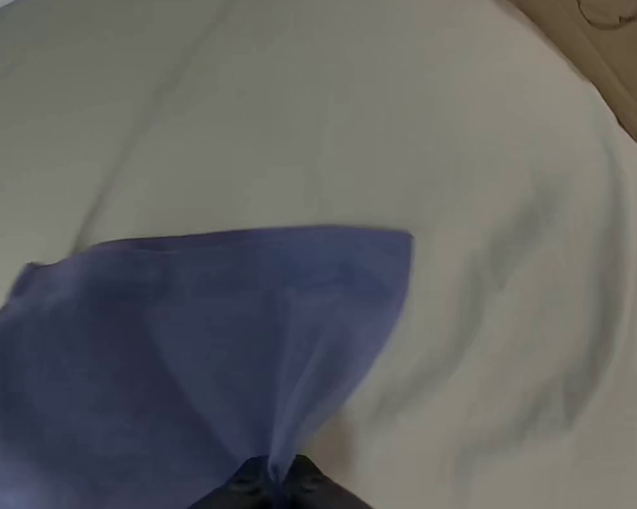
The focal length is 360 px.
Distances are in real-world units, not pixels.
Q: Judging from the image, how far is the point at (301, 6) from the point at (118, 208)?
A: 24 centimetres
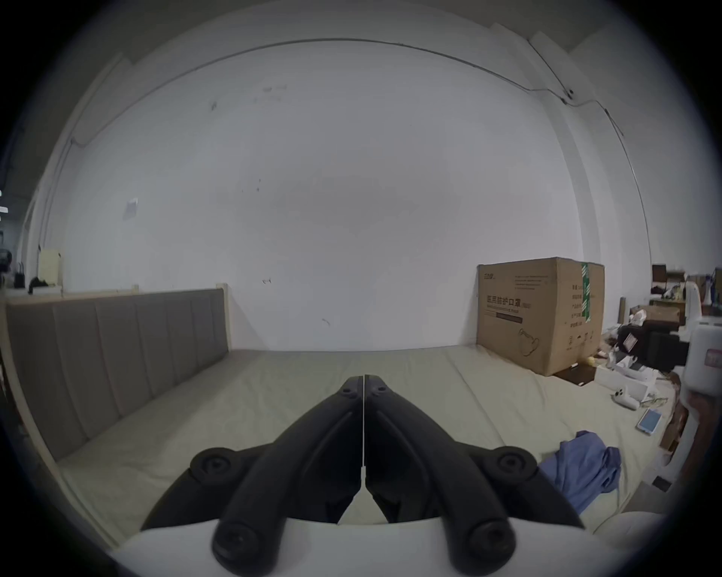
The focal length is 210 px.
Q: Judging from the image, how far is the point at (295, 429) from the point at (284, 297)?
A: 115 centimetres
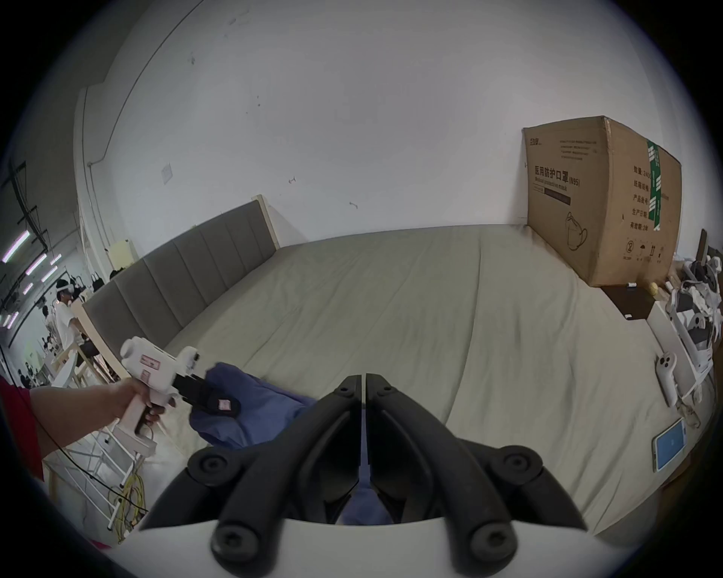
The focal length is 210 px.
Q: Judging from the image, how far is the point at (401, 104) from the point at (414, 146)?
A: 23 centimetres
